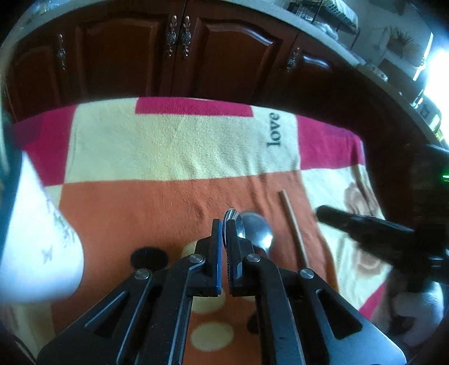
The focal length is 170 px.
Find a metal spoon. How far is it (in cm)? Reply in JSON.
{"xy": [258, 230], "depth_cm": 18.1}
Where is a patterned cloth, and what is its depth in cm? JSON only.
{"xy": [136, 173], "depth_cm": 18.4}
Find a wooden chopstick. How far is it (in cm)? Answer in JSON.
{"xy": [298, 238], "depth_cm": 19.3}
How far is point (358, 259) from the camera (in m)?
0.191
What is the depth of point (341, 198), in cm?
25.8
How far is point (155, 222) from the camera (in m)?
0.165
